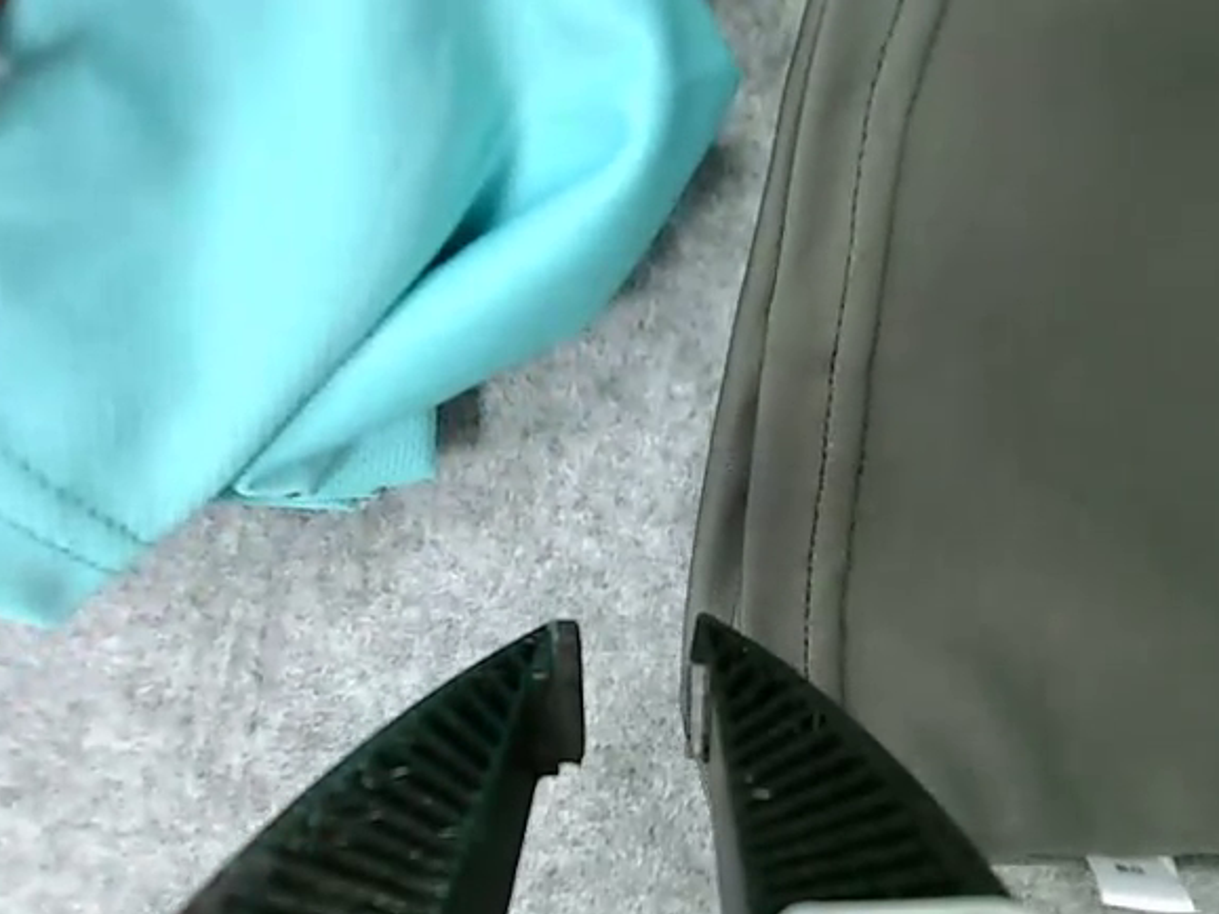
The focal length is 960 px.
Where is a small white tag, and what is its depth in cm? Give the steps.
Position in the image: (1142, 881)
Edge pixels: (1097, 885), (1184, 885)
Span in the image = 1184 - 1097 = 87 px
True span: about 1.6 cm
Depth = focal length * true span / span in the image = 960 * 1.6 / 87 = 17.7 cm
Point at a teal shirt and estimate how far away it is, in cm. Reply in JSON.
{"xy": [285, 232], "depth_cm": 11.5}
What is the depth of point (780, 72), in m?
0.16
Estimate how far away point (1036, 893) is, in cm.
19.0
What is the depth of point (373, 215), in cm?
11.8
